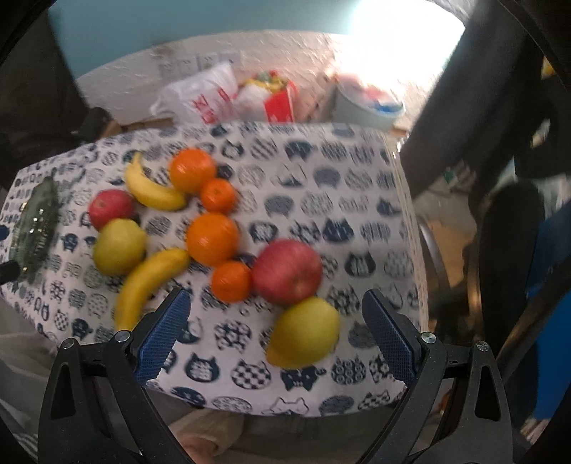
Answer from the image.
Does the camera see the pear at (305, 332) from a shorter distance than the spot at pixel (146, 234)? Yes.
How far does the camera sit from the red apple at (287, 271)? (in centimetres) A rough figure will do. 20
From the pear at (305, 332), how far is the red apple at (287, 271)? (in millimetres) 58
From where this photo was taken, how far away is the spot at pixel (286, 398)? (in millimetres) 184
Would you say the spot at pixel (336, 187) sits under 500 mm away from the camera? Yes.
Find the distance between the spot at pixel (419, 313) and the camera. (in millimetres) 217
